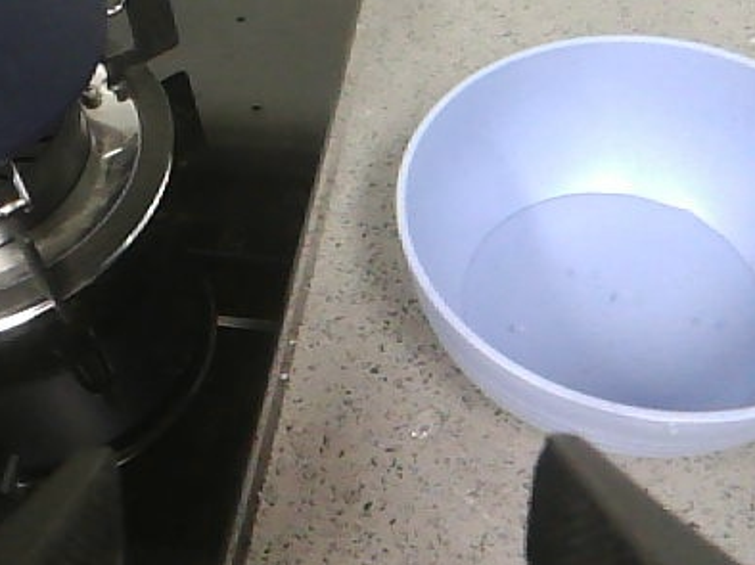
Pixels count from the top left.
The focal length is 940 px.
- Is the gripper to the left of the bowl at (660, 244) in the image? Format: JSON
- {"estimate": true}
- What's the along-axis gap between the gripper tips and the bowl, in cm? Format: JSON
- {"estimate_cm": 23.2}
